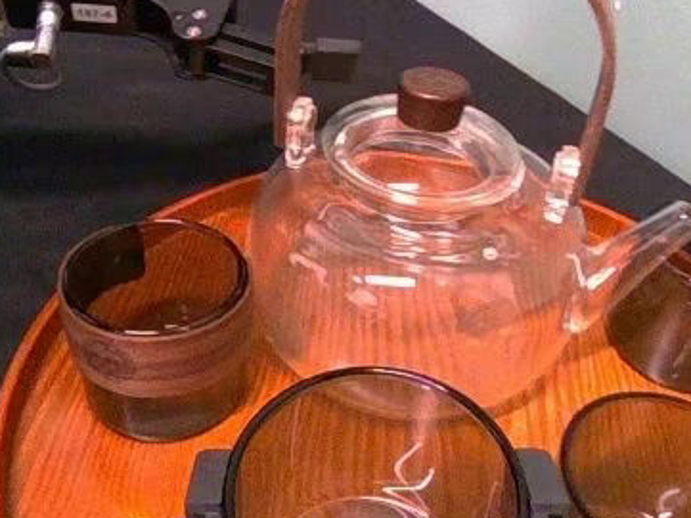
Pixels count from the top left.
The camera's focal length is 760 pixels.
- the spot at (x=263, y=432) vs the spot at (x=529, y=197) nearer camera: The spot at (x=263, y=432).
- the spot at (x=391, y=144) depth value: 29.1 centimeters.
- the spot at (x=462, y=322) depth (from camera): 27.8 centimeters.
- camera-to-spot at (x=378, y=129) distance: 29.6 centimeters.
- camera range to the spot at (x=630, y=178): 48.6 centimeters.
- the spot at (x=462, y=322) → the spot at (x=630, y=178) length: 26.3 centimeters.
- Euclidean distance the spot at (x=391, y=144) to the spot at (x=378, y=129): 1.0 centimeters.
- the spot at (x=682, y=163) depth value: 49.4 centimeters.
